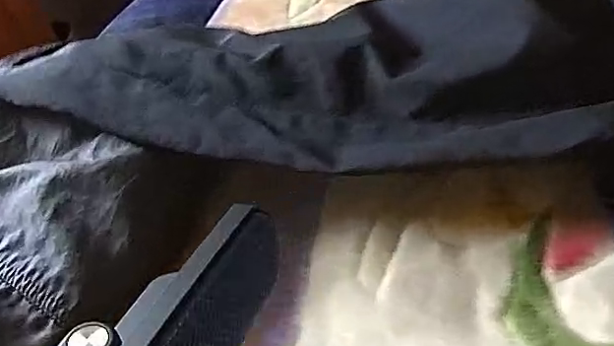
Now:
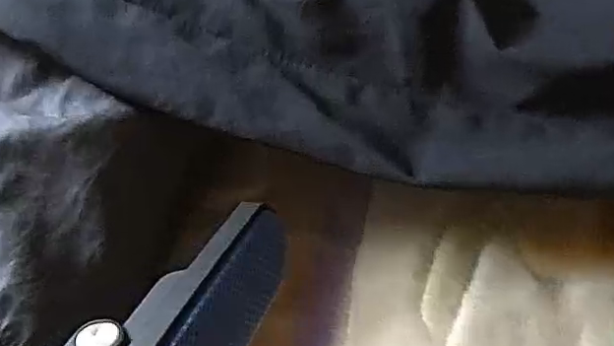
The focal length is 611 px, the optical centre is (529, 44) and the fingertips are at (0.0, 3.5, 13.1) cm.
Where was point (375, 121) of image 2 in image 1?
[310, 136]
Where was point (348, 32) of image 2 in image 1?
[290, 80]
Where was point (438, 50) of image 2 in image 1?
[353, 86]
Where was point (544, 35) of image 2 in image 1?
[423, 65]
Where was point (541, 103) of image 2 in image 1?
[426, 113]
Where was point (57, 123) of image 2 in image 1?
[92, 162]
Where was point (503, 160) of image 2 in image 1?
[396, 152]
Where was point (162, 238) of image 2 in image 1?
[171, 232]
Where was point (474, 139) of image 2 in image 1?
[378, 141]
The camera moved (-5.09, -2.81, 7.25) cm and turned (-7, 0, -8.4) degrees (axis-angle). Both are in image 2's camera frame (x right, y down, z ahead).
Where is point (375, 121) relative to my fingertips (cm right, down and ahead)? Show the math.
Match in image 1: (310, 136)
Lens distortion: large, but it mostly cancels out here
Without the rotation = (310, 136) rotated by (7, 0, 8.4) degrees = (306, 28)
Disparity in y = 28 − 121 = -93 px
Pixels from centre = 28 − 44 = -16 px
Depth = (focal length × move down − pixels from centre × move ahead) ÷ disparity = (611 × (-2.81) − (-16) × 7.25) ÷ (-93) = (-1716.91 − (-116)) ÷ (-93) = -1600.91 ÷ (-93) = 17.2 cm
Right of the camera ≈ -4.5 cm
Down from the camera ≈ 2.2 cm
Offset = (right, down, depth) − fingertips = (-4.5, 2.2, 17.2) − (0.0, 3.5, 13.1) = (-4.5, -1.3, 4.1) cm
If I closed now, would that point be between the fingertips? no
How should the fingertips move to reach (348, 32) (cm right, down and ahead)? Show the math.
Match in image 1: (290, 80)
Lens distortion: large, but it mostly cancels out here
Without the rotation = (290, 80) rotated by (7, 0, 8.4) degrees = (292, -30)
Disparity in y = -30 − 32 = -62 px
Pixels from centre = -30 − 44 = -74 px
Depth = (focal length × move down − pixels from centre × move ahead) ÷ disparity = (611 × (-2.81) − (-74) × 7.25) ÷ (-62) = (-1716.91 − (-536.5)) ÷ (-62) = -1180.41 ÷ (-62) = 19.0 cm
Right of the camera ≈ -5.8 cm
Down from the camera ≈ -0.4 cm
Offset = (right, down, depth) − fingertips = (-5.8, -0.4, 19.0) − (0.0, 3.5, 13.1) = (-5.8, -3.9, 5.9) cm
If I closed now, would that point be between the fingertips? no
